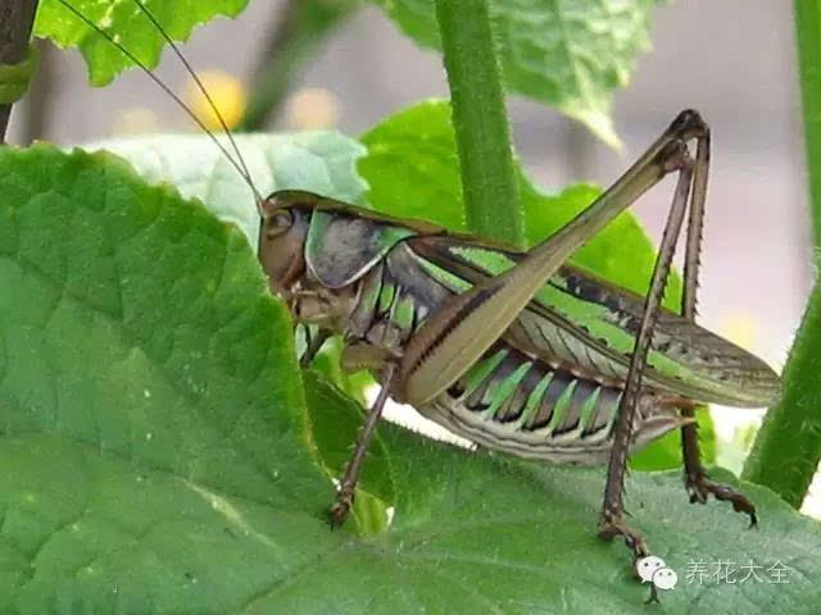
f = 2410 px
The distance between the lens and the insect body @ [526, 360] is 190 millimetres.
The distance between the lens and the spot at [46, 465] is 144 millimetres.
The distance between the lens and the spot at [270, 397] is 153 millimetres.
The distance between the lens and the spot at [594, 30] is 242 millimetres.
The distance between the lens and the spot at [270, 395] is 153 millimetres.
The Euclidean distance from the spot at [270, 397] to the insect body @ [526, 360] measures 41 millimetres.
Between the spot at [46, 465] and the spot at [270, 395], the distance is 16 millimetres.
